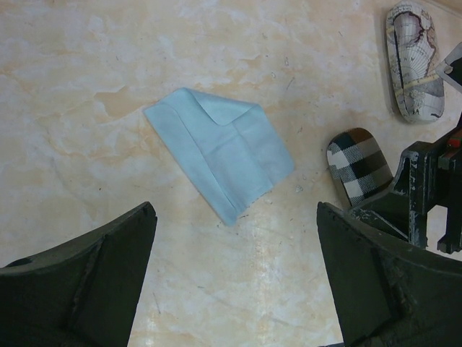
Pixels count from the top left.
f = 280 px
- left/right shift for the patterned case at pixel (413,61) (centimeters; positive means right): 21
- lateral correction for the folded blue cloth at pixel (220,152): left
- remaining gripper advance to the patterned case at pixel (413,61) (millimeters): 235
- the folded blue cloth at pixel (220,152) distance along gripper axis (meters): 0.12
